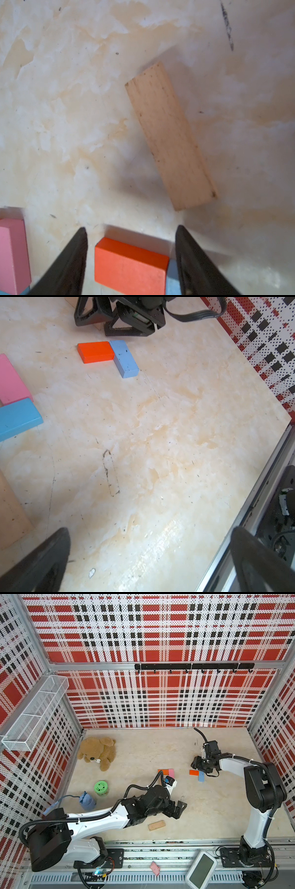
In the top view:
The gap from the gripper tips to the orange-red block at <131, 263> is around 0.9 in.
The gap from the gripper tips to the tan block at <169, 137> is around 2.3 in.
